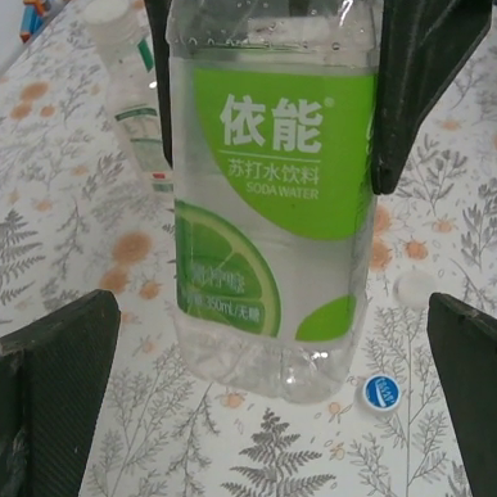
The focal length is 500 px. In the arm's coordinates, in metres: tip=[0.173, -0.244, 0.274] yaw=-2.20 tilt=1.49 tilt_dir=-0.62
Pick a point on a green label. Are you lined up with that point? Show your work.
Green label: pixel (271, 174)
Where the gripper would land if lowered vertically: (270, 302)
Error right in the image ≈ 0.006 m
Error up in the image ≈ 0.016 m
Image right, in the arm's axes = (cos(yaw), sin(yaw)) = (cos(-2.20), sin(-2.20)) = (-0.589, -0.808)
Image up, in the arm's axes = (-sin(yaw), cos(yaw)) = (0.808, -0.589)
Move = error right × image right + error up × image up = 0.006 × (-0.589, -0.808) + 0.016 × (0.808, -0.589) = (0.009, -0.014) m
Target = tip + move = (0.173, -0.244) + (0.009, -0.014) = (0.182, -0.258) m
Length of the move = √(0.009² + (-0.014)²) = 0.017 m
Lined up (within 0.02 m)? 0.017 < 0.02, so yes
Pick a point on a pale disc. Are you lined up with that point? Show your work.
Pale disc: pixel (415, 288)
Where the gripper would land if lowered vertically: (270, 302)
Error right in the image ≈ 0.084 m
Error up in the image ≈ 0.149 m
Image right, in the arm's axes = (cos(yaw), sin(yaw)) = (cos(-2.20), sin(-2.20)) = (-0.589, -0.808)
Image up, in the arm's axes = (-sin(yaw), cos(yaw)) = (0.808, -0.589)
Move = error right × image right + error up × image up = 0.084 × (-0.589, -0.808) + 0.149 × (0.808, -0.589) = (0.071, -0.156) m
Target = tip + move = (0.173, -0.244) + (0.071, -0.156) = (0.244, -0.400) m
Length of the move = √(0.071² + (-0.156)²) = 0.171 m
Lined up (within 0.02 m)? 0.171 ≥ 0.02, so no
